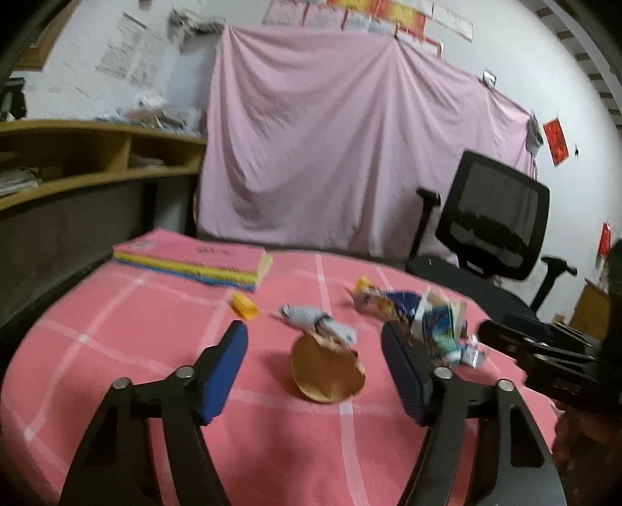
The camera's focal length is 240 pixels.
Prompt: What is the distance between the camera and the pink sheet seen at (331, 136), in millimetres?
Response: 954 millimetres

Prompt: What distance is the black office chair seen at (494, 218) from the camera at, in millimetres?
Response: 735 millimetres

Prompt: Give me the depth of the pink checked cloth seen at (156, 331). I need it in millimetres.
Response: 158 millimetres

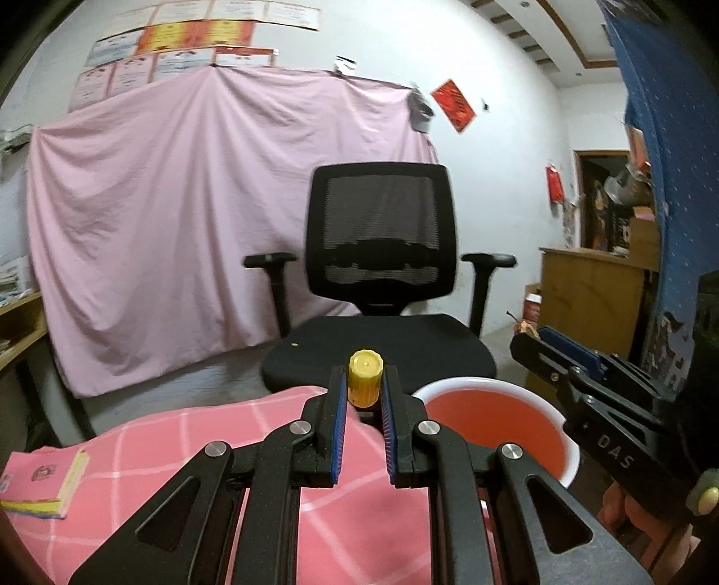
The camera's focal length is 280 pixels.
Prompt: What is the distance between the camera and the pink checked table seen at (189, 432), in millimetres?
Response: 272 millimetres

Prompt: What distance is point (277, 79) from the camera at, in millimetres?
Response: 830 millimetres

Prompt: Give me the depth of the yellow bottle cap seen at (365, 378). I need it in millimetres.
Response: 111 millimetres

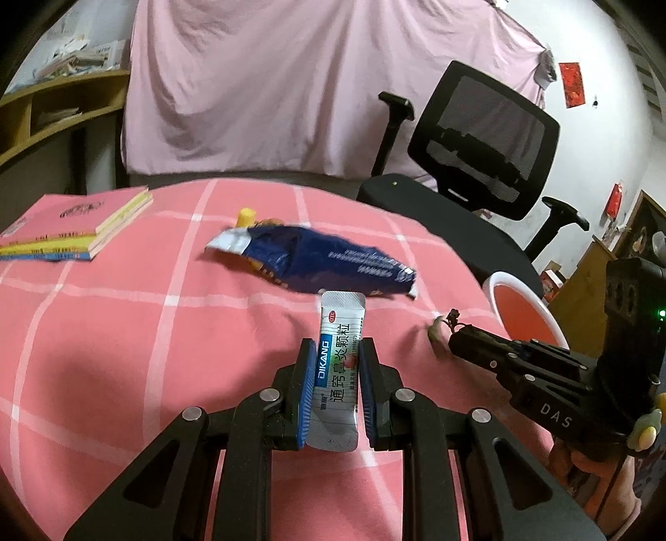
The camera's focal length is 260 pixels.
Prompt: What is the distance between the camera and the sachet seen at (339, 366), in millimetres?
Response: 113 millimetres

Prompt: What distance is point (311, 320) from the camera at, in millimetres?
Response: 164 millimetres

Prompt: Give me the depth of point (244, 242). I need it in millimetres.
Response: 171 millimetres

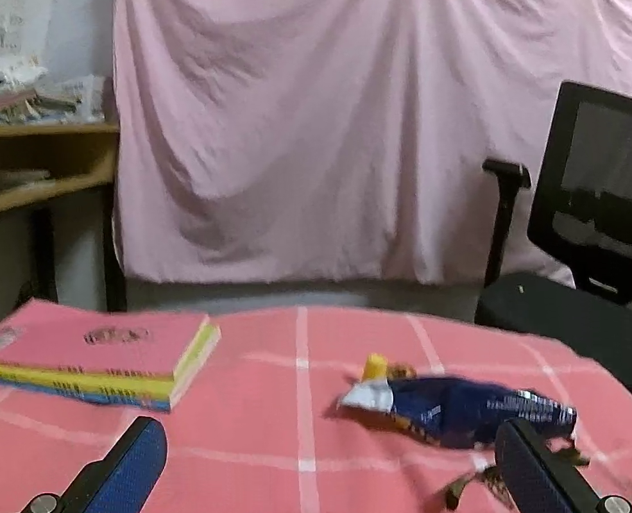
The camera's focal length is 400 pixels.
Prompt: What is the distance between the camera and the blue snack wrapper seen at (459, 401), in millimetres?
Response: 205 millimetres

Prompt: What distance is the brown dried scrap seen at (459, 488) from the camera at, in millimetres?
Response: 167 millimetres

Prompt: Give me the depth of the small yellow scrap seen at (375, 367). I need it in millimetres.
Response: 254 millimetres

